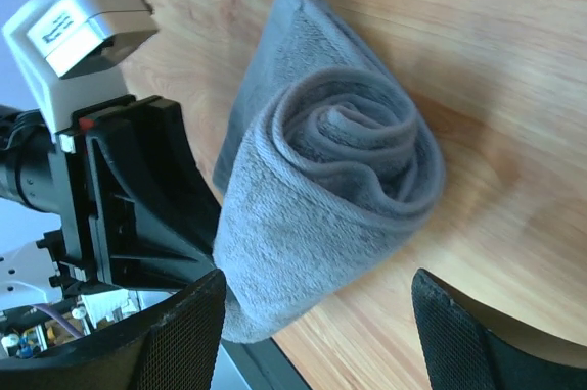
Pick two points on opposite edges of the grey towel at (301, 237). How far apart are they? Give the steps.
Real span: about 17.0 cm
Opposite edges: (261, 340), (374, 56)
Apparent span = sqrt((374 - 261)^2 + (340 - 56)^2) = 306 px
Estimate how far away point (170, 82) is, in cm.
41.3
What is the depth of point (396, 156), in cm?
16.0
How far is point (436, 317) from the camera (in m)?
0.122
